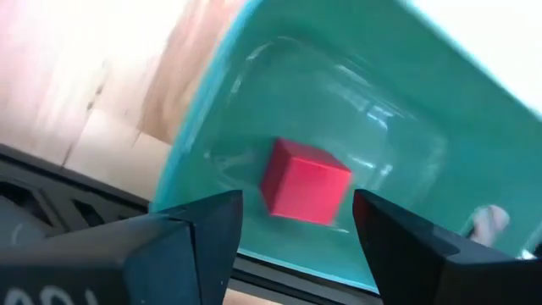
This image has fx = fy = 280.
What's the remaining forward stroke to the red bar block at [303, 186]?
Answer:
13 millimeters.
